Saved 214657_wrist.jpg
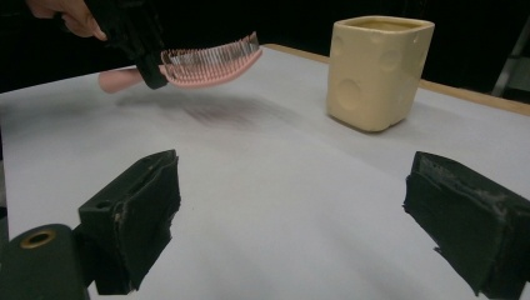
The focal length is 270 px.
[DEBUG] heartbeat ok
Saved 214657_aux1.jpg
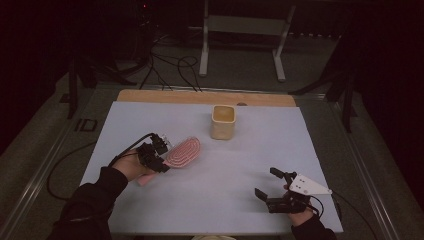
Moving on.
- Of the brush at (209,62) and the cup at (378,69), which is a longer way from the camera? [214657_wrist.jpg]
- the brush
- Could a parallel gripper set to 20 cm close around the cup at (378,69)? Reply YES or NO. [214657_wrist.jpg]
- YES
